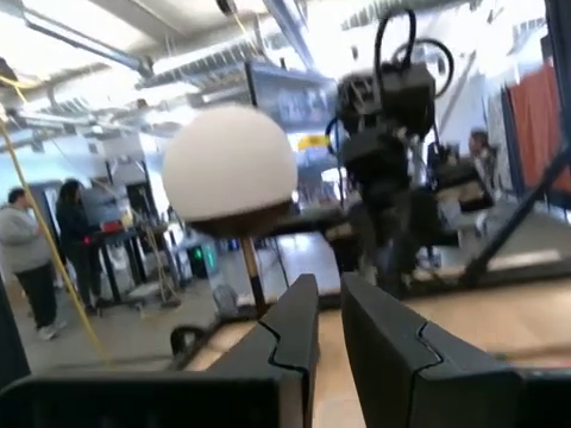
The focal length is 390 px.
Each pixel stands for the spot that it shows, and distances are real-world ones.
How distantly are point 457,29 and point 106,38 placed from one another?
3.595 meters

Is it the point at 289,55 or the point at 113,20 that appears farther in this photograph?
the point at 289,55

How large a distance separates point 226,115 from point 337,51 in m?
4.221

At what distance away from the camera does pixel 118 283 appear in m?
4.632

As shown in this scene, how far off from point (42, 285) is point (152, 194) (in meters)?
1.478

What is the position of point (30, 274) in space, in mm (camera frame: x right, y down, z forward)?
(-2448, 577, 3684)

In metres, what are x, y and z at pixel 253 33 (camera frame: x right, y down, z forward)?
(-0.331, -1.900, 4.067)

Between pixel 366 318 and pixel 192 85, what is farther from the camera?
pixel 192 85

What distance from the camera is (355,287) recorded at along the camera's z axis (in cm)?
9.5

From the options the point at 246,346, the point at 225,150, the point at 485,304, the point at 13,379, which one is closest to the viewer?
the point at 246,346

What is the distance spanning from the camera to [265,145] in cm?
53.4

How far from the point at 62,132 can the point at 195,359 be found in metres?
4.827

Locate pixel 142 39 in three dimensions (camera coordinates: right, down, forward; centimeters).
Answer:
(-151.9, -184.8, 409.1)

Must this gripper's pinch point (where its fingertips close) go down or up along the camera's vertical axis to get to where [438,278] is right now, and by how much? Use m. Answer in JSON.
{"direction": "down", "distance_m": 0.111}

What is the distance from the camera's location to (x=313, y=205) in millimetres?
1487

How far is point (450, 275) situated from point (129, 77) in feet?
15.250

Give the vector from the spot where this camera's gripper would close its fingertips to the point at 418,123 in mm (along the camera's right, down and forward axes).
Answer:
(128, -115, 292)

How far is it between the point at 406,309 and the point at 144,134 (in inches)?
202.85

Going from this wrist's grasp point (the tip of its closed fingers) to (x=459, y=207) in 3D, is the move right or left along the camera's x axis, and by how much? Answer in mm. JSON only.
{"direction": "right", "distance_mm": 158}

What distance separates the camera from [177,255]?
472.2 cm

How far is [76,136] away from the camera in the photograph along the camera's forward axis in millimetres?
4649

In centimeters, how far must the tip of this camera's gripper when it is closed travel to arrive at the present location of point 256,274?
50.2

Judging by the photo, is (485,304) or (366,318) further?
(485,304)

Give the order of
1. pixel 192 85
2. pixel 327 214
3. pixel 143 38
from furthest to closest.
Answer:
1. pixel 192 85
2. pixel 143 38
3. pixel 327 214

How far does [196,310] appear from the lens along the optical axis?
150.66 inches

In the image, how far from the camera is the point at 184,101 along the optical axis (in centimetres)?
475.0

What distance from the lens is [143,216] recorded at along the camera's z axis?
446.3cm
